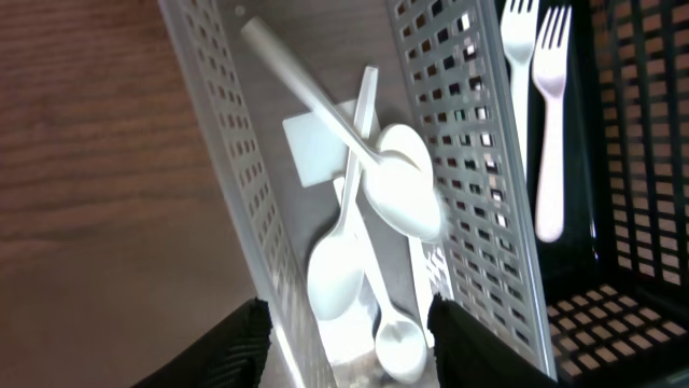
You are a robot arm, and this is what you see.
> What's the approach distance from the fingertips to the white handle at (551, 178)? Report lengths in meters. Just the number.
0.156
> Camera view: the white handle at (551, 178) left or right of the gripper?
right
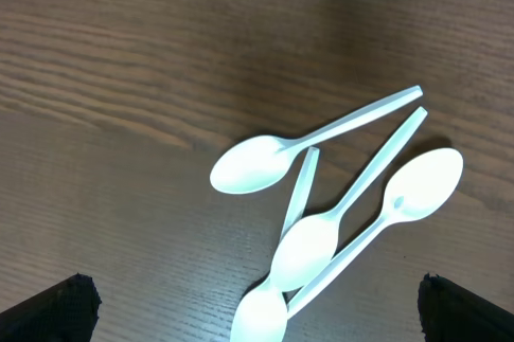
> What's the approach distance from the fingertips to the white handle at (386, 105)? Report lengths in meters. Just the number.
0.179
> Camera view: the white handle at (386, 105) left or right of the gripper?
right
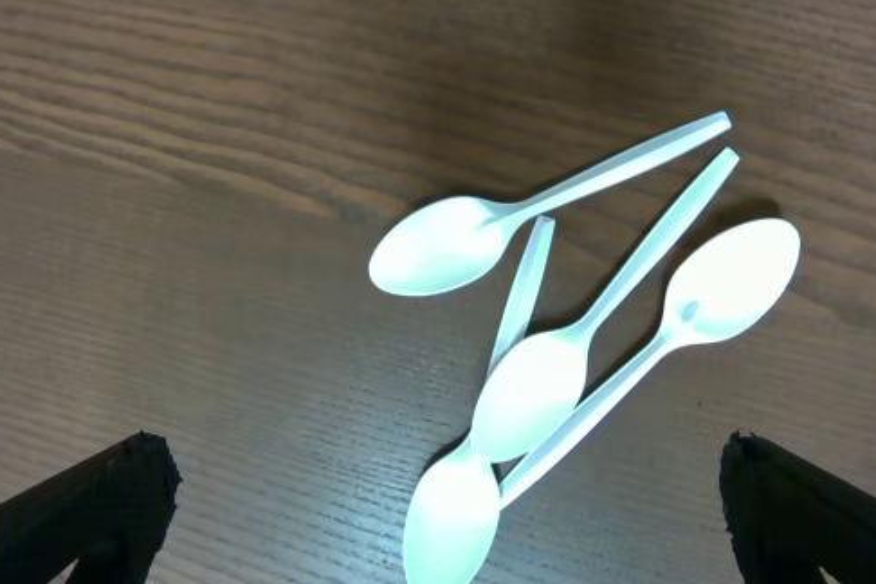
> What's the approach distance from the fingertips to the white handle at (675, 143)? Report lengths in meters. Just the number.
0.179
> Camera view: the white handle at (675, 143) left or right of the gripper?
right
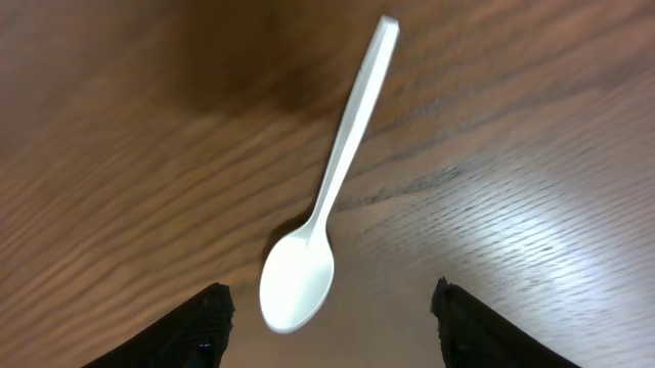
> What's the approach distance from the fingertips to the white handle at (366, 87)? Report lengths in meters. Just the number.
0.087
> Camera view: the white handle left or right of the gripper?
right
